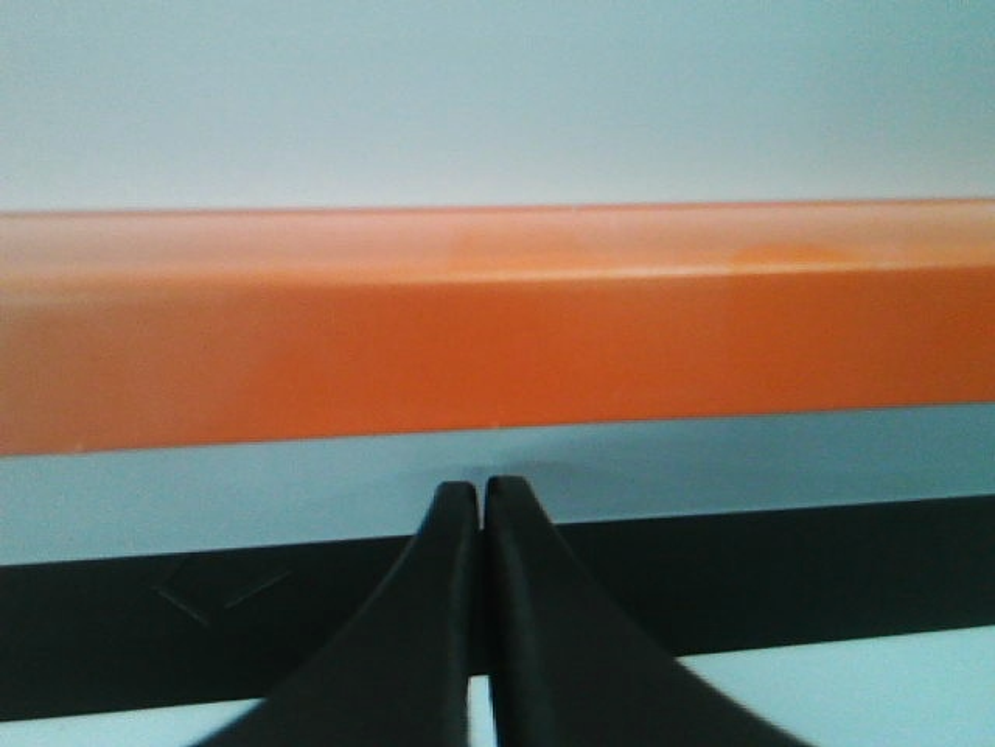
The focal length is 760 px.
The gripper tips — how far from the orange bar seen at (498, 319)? roughly 4.1 centimetres
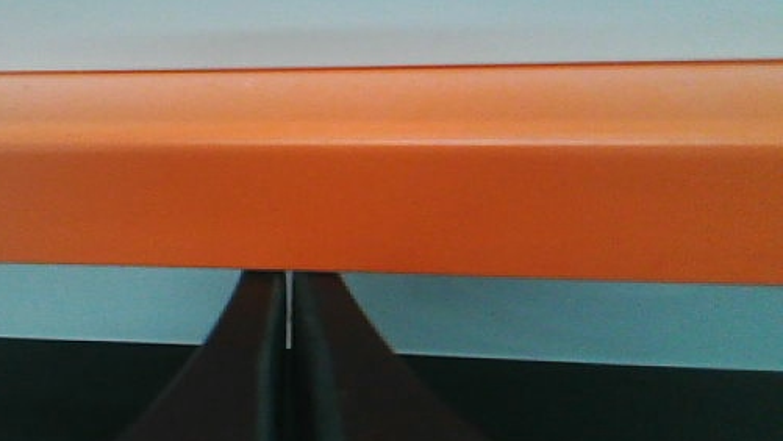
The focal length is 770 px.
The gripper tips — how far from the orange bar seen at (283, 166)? roughly 2.7 centimetres
